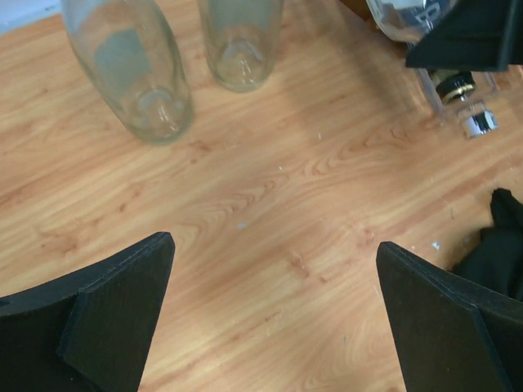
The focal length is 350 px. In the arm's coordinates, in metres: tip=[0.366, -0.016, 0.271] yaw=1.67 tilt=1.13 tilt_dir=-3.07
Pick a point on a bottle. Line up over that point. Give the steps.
Bottle: at (118, 28)
Where the gripper would land: (262, 274)
Gap right in the image ≈ -0.111 m
Gap up in the image ≈ 0.160 m
Image right, in the arm's axes = (cos(yaw), sin(yaw)) = (cos(1.67), sin(1.67)) = (-0.099, 0.995)
Image up, in the arm's axes = (-sin(yaw), cos(yaw)) = (-0.995, -0.099)
Move = gap right * image right + gap up * image up = -0.111 * (-0.099, 0.995) + 0.160 * (-0.995, -0.099) = (-0.148, -0.126) m
Goal = tip + move = (0.366, -0.016) + (-0.148, -0.126) = (0.218, -0.142) m
Length of the move = sqrt((-0.148)^2 + (-0.126)^2) = 0.194 m
Lined up before moving (within 0.02 m)? 0.194 >= 0.02, so no
